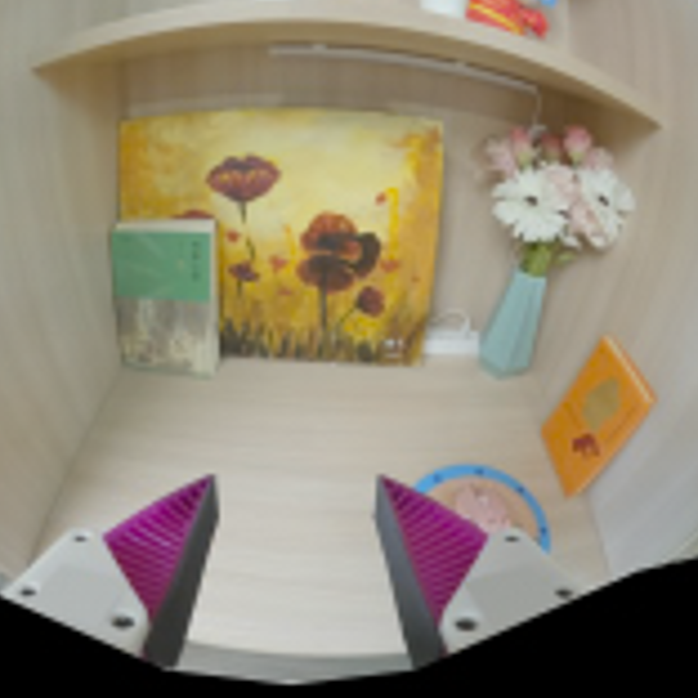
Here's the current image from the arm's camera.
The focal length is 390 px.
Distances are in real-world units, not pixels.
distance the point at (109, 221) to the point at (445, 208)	21.3 in.
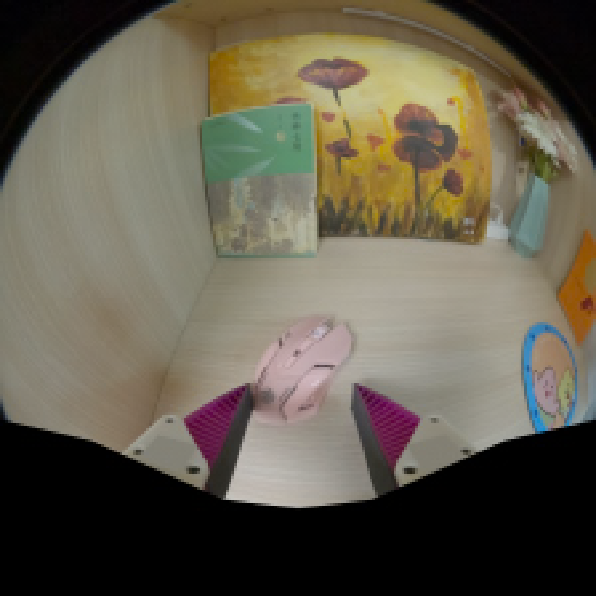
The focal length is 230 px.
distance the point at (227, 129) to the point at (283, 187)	5.1 in.
